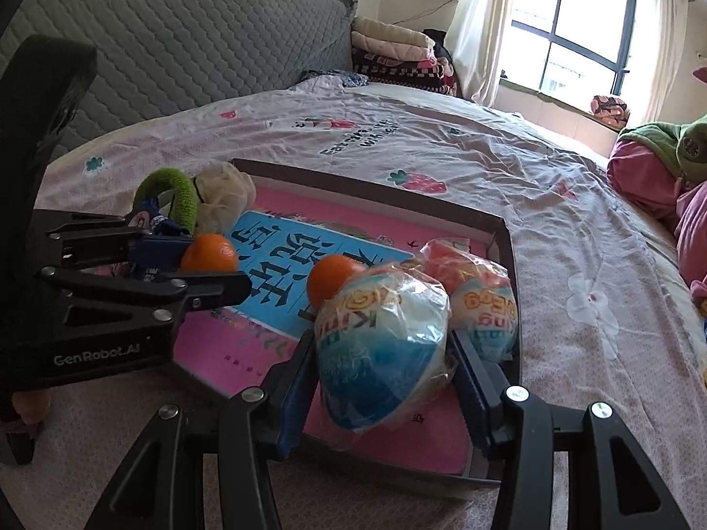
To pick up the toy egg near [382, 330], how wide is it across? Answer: Close to 4.3 cm.
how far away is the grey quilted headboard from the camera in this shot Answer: About 90.0 cm from the camera.
